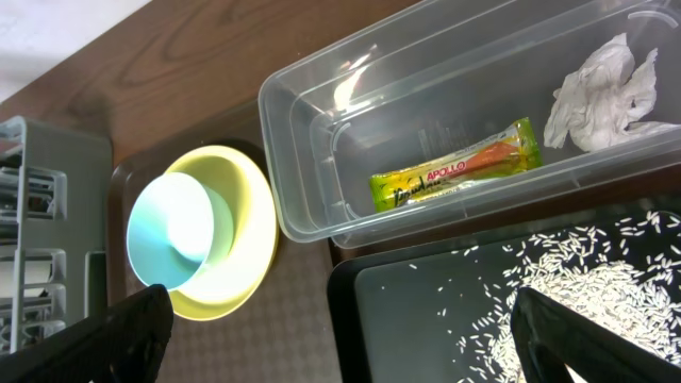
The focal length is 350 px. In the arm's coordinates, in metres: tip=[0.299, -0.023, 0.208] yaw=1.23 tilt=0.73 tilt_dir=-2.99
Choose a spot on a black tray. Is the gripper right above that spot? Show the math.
Black tray: pixel (398, 347)
Where the gripper would land: (438, 278)
Error right in the picture ≈ -0.036 m
Error up in the picture ≈ -0.058 m
Picture right, in the arm's axes = (cos(yaw), sin(yaw)) = (cos(1.23), sin(1.23)) = (0.334, 0.942)
Picture up, in the arm's axes = (-sin(yaw), cos(yaw)) = (-0.942, 0.334)
Move = error right × picture right + error up × picture up = -0.036 × (0.334, 0.942) + (-0.058) × (-0.942, 0.334) = (0.043, -0.053) m
Target = tip + move = (0.299, -0.023) + (0.043, -0.053) = (0.342, -0.076) m
Length of the move = √(0.043² + (-0.053)²) = 0.068 m
Lined up (within 0.02 m)? 0.068 ≥ 0.02, so no
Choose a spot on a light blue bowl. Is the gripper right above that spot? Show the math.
Light blue bowl: pixel (181, 223)
Where the gripper would land: (438, 278)
Error right in the picture ≈ -0.286 m
Error up in the picture ≈ 0.053 m
Picture right, in the arm's axes = (cos(yaw), sin(yaw)) = (cos(1.23), sin(1.23)) = (0.334, 0.942)
Picture up, in the arm's axes = (-sin(yaw), cos(yaw)) = (-0.942, 0.334)
Move = error right × picture right + error up × picture up = -0.286 × (0.334, 0.942) + 0.053 × (-0.942, 0.334) = (-0.145, -0.252) m
Target = tip + move = (0.299, -0.023) + (-0.145, -0.252) = (0.154, -0.275) m
Length of the move = √((-0.145)² + (-0.252)²) = 0.291 m
Lined up (within 0.02 m)? 0.291 ≥ 0.02, so no
